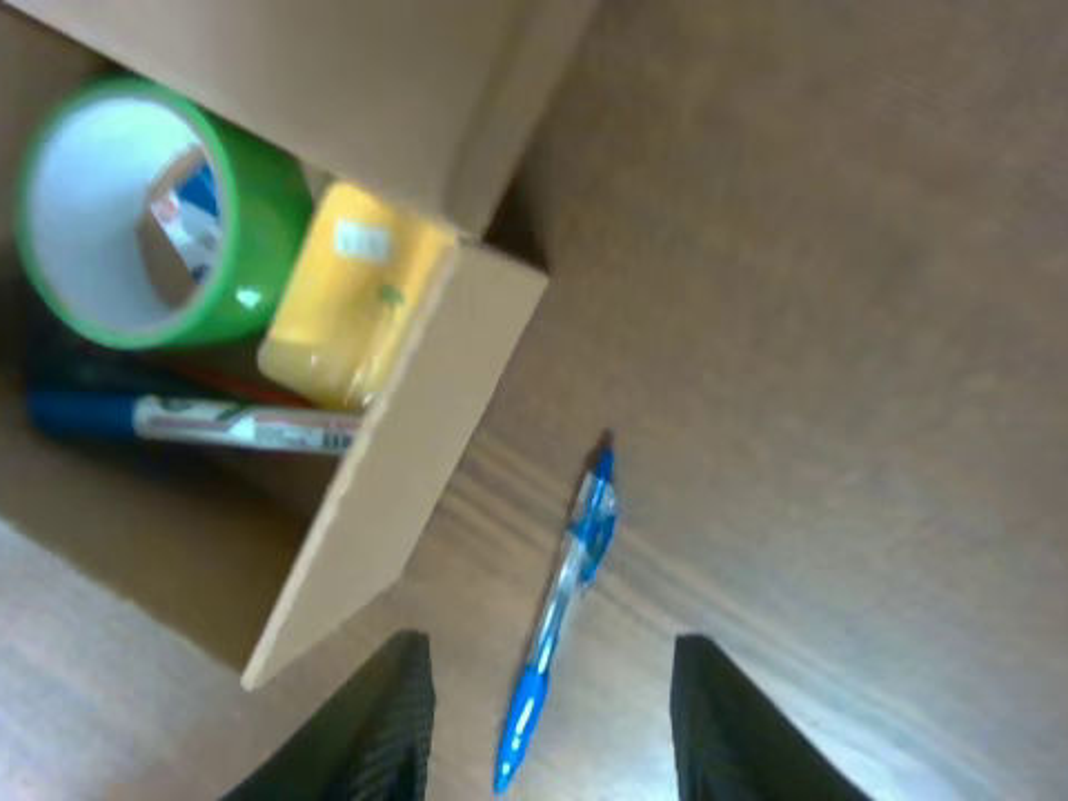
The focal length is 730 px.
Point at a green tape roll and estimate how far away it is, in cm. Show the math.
Position in the image: (123, 130)
Edge pixels: (25, 168), (285, 282)
Size in the image = sqrt((285 - 25)^2 + (282 - 168)^2) = 284 px
True size: about 9.6 cm
Depth = focal length * true size / size in the image = 730 * 9.6 / 284 = 24.7 cm
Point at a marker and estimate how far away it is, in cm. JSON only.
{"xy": [99, 414], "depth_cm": 25.7}
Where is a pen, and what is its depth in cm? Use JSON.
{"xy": [592, 515], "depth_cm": 26.7}
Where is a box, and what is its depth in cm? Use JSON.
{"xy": [252, 546], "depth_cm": 25.7}
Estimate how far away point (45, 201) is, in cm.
25.6
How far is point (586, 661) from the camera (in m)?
0.279
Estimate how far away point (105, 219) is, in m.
0.278
